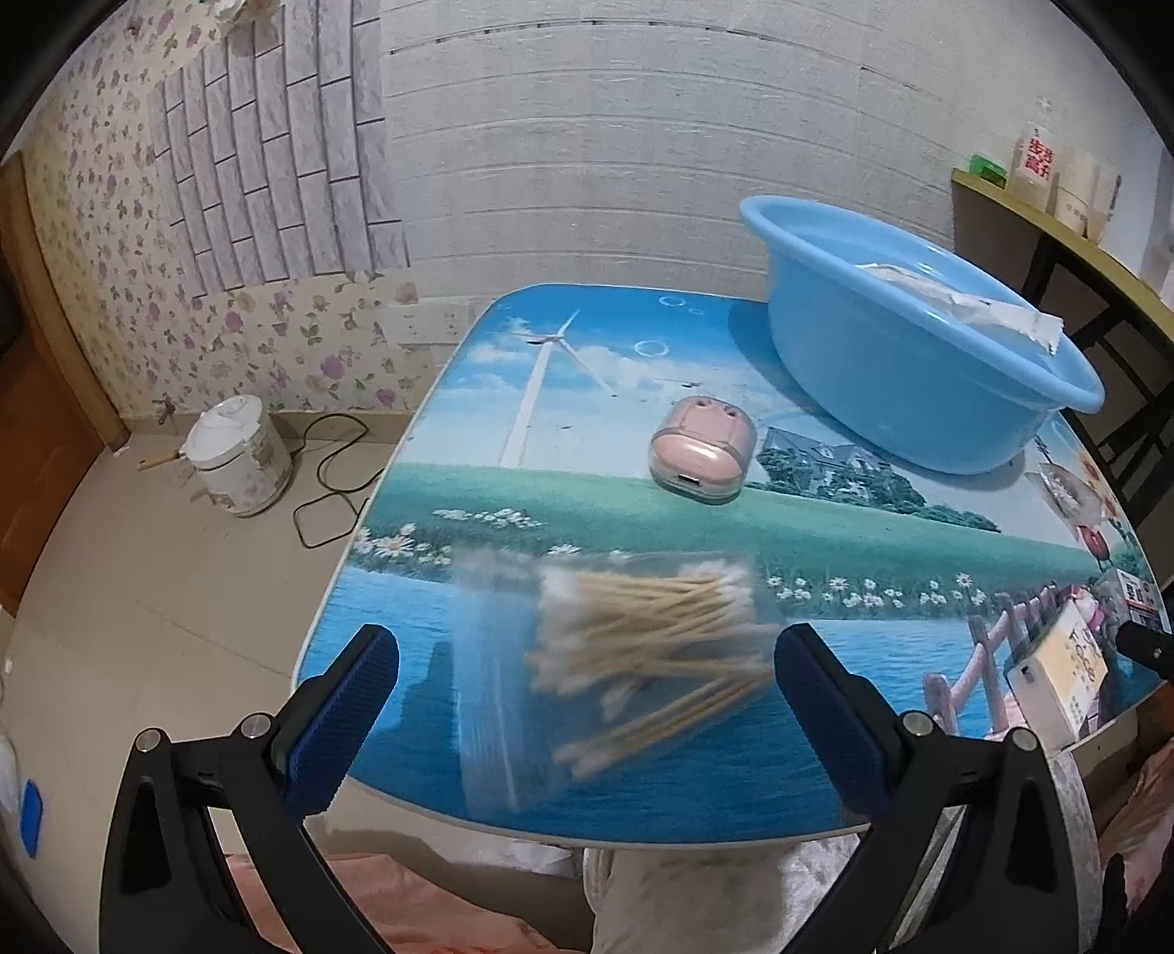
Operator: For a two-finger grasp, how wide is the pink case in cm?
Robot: 3.9
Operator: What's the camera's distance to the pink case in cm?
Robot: 17.0
